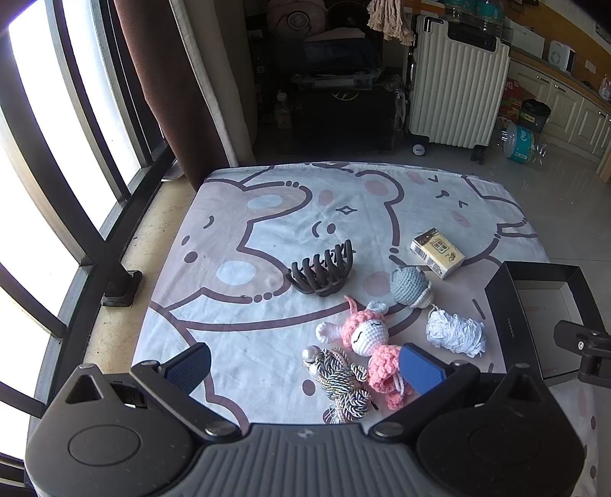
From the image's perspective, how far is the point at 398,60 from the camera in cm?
100.3

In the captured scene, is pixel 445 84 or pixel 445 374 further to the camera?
pixel 445 84

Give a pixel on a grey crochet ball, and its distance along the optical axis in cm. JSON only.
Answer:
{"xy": [409, 286], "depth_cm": 34.4}

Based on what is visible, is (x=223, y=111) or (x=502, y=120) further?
(x=502, y=120)

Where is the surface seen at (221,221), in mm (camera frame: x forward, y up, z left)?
(505, 108, 154)

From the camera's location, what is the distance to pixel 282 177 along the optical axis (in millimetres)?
563

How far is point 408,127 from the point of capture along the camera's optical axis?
0.888m

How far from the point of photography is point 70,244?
0.350 m

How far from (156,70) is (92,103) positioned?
0.155 meters

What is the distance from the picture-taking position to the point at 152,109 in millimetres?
408

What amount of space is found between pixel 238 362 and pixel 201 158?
0.451 meters

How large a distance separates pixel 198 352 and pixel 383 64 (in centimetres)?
146.6

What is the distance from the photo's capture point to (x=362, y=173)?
561 mm

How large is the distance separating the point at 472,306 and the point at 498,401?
0.364m

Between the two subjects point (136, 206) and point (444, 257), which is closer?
point (444, 257)

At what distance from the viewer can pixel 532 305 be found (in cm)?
35.7

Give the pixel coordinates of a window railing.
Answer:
(57, 199)

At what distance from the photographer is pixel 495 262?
0.418 metres

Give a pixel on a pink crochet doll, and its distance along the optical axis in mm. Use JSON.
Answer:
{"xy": [372, 344], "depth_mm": 306}

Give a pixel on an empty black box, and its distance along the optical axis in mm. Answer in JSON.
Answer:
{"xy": [503, 306], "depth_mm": 331}

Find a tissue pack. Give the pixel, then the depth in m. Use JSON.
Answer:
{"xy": [437, 252], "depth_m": 0.399}

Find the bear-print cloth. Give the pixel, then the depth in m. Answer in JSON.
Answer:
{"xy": [290, 213], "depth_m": 0.503}

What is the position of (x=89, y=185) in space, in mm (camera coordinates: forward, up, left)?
(397, 175, 401)
